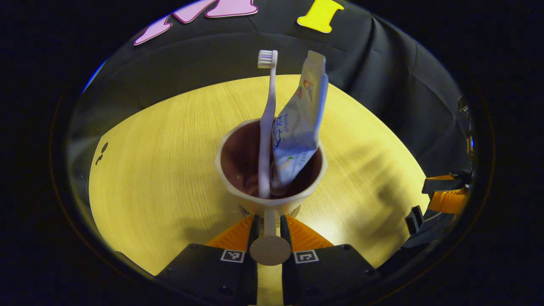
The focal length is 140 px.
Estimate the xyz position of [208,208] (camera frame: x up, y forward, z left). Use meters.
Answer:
(-0.089, 0.175, 0.095)

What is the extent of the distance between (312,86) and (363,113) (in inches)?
16.57

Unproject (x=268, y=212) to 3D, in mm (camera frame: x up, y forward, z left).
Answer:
(-52, 101, 2)

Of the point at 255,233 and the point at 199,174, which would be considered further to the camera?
the point at 199,174

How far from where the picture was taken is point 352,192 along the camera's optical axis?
0.19 metres

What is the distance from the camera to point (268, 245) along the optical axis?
0.247 feet

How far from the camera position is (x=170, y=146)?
0.779 ft

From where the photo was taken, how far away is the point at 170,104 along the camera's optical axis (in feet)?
1.08

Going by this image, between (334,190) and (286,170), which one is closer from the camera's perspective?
(286,170)

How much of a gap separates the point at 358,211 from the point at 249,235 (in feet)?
0.60

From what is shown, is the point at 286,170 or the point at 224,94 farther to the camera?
the point at 224,94

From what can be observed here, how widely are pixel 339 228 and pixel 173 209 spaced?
10.44 inches

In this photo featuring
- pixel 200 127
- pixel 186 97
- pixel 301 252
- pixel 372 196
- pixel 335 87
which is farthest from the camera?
pixel 335 87

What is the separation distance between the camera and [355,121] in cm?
31.3

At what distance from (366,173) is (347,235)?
5.51 inches

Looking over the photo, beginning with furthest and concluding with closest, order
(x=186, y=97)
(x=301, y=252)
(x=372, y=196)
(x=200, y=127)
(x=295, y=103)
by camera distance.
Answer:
(x=186, y=97), (x=200, y=127), (x=372, y=196), (x=295, y=103), (x=301, y=252)

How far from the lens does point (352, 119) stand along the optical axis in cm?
31.6

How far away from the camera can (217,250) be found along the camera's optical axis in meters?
0.06

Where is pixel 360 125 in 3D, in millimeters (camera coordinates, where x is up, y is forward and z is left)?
(94, 304, -241)

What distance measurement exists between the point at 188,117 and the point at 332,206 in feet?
1.27

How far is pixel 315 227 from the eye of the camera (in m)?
0.16

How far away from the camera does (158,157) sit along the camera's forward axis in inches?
8.57

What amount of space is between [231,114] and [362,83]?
24.02 inches
